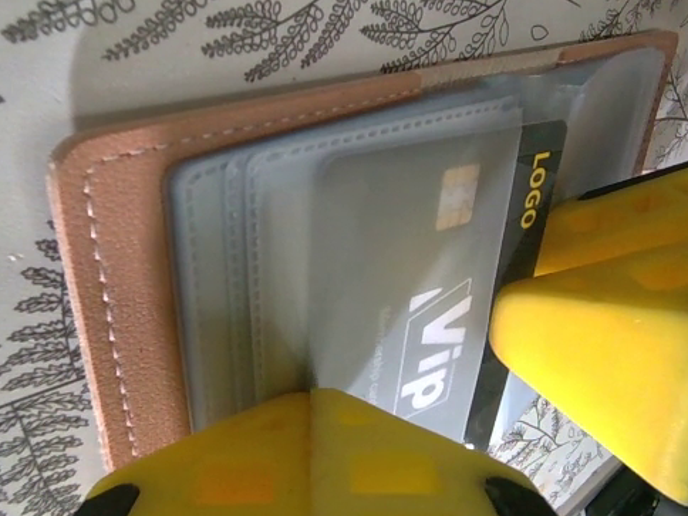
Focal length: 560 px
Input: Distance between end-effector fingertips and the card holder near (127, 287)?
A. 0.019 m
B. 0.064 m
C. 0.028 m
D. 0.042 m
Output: D
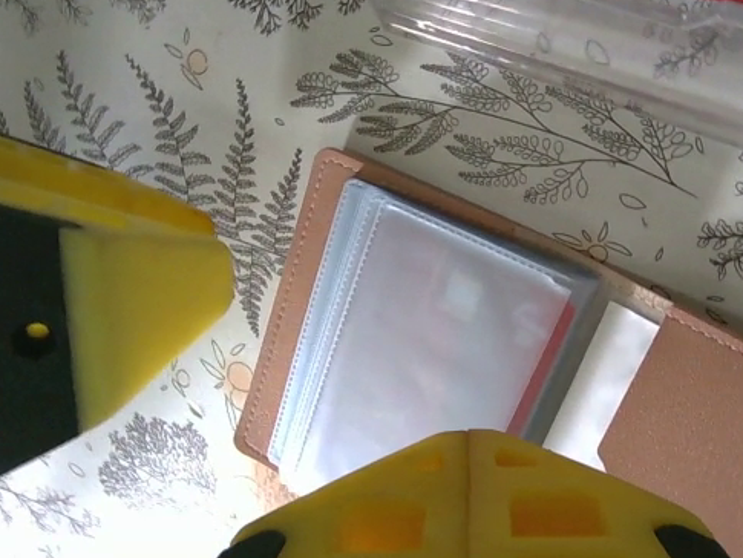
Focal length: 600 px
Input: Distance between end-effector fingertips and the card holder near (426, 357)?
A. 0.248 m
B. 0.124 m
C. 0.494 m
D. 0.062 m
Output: D
